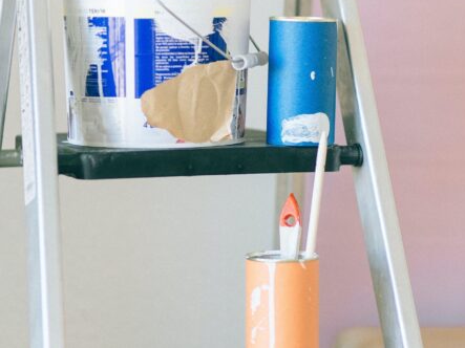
Q: Depth to the spot at 426,13, please. Give it in m.
A: 2.33 m
Q: At what distance from the camera does the blue cylinder appear, in m?
A: 1.76 m
Q: is the camera less than 4 m away from the bucket handle at 234,59
Yes or no?
A: Yes
Q: Report the depth value at the paint brush at 317,194. Give it in m.
A: 1.68 m
Q: depth from camera for the white paint bucket
Give it in m.
A: 1.69 m
